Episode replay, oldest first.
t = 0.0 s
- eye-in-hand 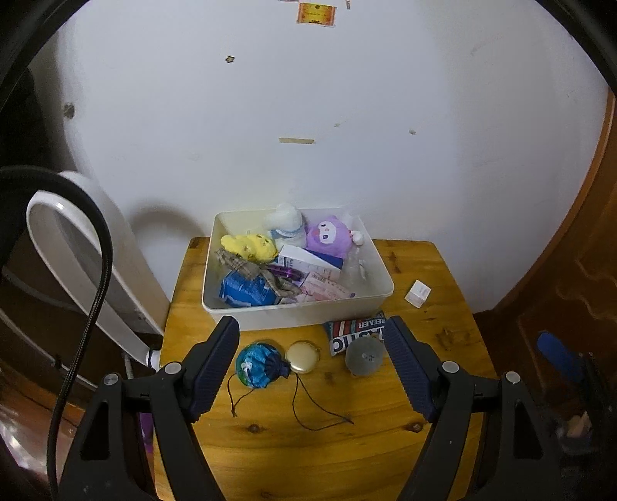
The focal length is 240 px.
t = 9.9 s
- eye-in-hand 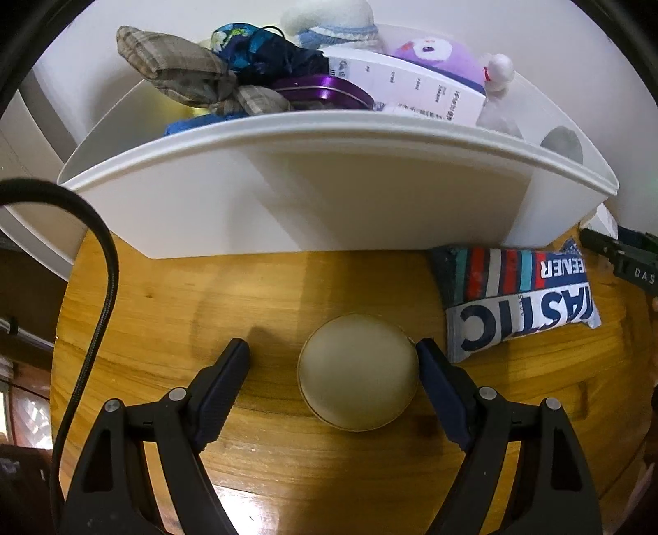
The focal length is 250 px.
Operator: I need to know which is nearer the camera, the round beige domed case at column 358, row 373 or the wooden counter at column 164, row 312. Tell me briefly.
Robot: The round beige domed case is the nearer one.
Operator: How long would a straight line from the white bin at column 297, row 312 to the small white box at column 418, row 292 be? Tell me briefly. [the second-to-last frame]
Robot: roughly 26.0 cm
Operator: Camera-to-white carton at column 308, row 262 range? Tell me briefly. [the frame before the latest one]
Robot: It's roughly 41.6 cm from the lens.
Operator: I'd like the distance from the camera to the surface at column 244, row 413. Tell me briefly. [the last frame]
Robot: Around 10.8 cm.
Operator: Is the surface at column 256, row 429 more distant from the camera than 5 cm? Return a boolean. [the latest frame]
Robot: true
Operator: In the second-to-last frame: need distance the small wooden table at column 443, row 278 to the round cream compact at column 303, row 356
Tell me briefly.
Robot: Roughly 39.9 cm.
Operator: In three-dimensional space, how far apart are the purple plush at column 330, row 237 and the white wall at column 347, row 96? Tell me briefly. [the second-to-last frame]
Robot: Just about 27.1 cm.
